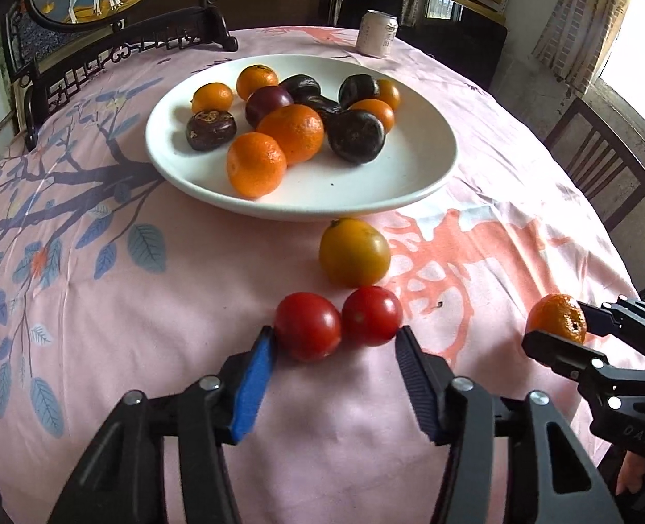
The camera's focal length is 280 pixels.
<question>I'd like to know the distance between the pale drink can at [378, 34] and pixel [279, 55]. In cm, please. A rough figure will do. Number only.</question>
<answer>23</answer>
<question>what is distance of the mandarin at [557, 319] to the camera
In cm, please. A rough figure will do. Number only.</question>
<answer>11</answer>
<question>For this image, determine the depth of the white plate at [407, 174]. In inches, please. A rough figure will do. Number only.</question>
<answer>8</answer>
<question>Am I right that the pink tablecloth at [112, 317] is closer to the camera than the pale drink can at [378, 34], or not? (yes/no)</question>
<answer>Yes</answer>
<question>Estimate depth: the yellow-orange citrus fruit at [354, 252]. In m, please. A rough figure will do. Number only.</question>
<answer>0.12</answer>
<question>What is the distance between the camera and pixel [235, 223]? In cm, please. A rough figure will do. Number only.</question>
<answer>16</answer>
